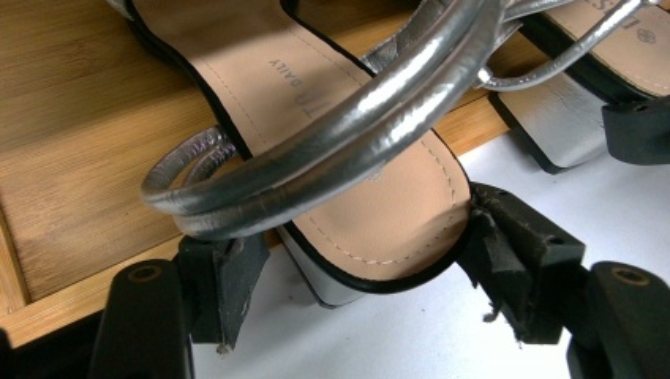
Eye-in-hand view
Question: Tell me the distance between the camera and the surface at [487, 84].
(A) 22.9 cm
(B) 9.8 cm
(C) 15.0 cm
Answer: (C) 15.0 cm

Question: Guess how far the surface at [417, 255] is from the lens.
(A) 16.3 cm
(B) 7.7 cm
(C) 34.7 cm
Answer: (B) 7.7 cm

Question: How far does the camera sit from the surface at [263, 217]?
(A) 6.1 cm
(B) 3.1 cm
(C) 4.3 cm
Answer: (A) 6.1 cm

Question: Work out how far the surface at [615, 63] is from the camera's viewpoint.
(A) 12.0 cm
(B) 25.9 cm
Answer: (A) 12.0 cm

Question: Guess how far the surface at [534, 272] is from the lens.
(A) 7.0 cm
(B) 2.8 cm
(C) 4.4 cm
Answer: (A) 7.0 cm

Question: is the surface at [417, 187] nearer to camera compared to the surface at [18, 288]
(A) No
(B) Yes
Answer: (B) Yes

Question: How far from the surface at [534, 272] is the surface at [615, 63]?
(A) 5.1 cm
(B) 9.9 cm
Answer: (B) 9.9 cm

